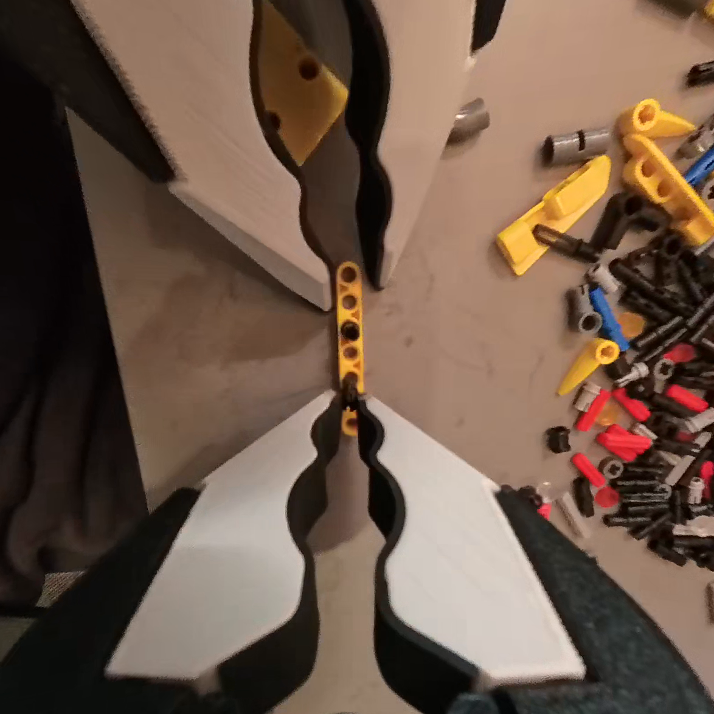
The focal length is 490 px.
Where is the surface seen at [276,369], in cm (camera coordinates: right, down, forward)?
(-2.7, 0.6, 16.8)

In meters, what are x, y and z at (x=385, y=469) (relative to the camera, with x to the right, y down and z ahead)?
(0.006, 0.024, 0.100)

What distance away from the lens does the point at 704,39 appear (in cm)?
15.7

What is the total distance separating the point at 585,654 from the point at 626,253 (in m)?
0.140

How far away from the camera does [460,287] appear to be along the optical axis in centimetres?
16.6

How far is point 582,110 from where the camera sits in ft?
0.520

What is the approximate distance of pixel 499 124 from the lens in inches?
6.21

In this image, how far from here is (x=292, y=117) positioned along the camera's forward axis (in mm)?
149

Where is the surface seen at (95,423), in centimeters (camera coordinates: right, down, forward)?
(-15.8, 4.3, 29.1)

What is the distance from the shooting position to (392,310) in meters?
0.167

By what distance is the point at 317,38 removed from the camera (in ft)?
0.495

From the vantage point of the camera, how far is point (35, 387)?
0.272 m

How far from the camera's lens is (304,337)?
16.7cm
